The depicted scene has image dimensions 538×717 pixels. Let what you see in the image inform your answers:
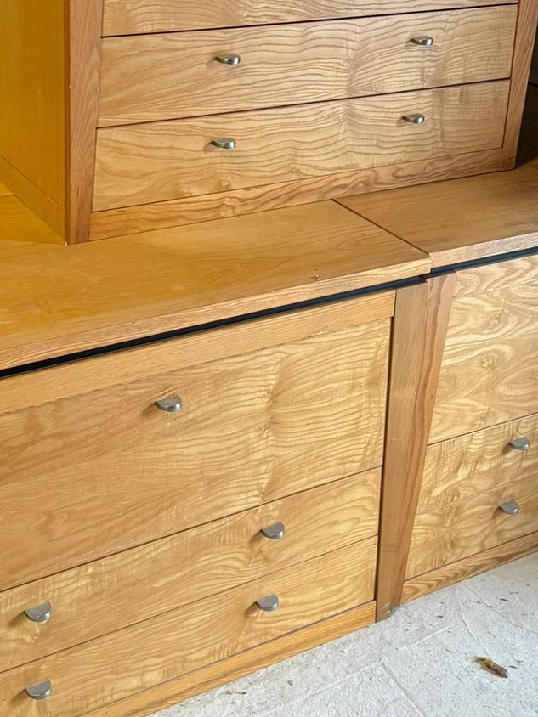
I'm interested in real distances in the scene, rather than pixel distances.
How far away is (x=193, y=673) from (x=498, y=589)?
584 mm

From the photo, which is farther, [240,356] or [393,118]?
[393,118]

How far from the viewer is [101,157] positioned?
5.12ft

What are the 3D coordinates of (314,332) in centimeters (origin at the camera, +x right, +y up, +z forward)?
(6, 4, 159)

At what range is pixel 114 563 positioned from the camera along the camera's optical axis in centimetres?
156

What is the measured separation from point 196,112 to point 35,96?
24 centimetres

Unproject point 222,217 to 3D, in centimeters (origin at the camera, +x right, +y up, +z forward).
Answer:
(-7, 22, 172)

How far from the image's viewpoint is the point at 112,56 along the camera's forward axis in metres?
1.49

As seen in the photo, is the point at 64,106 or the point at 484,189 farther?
the point at 484,189

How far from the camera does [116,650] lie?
5.37ft

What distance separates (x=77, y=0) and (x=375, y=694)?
1.13m

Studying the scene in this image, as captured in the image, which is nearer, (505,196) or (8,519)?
(8,519)

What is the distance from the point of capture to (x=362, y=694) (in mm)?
1789

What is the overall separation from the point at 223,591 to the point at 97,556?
25 centimetres

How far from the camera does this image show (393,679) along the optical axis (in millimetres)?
1821

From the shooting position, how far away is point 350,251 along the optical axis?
5.38ft

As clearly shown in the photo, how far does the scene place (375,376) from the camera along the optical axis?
1.70 meters

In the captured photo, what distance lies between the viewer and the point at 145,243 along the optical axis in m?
1.63

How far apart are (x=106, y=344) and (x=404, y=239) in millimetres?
532

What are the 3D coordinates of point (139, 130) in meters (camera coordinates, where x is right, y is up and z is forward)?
(-0.19, 0.33, 1.57)

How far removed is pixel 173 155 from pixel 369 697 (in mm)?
875
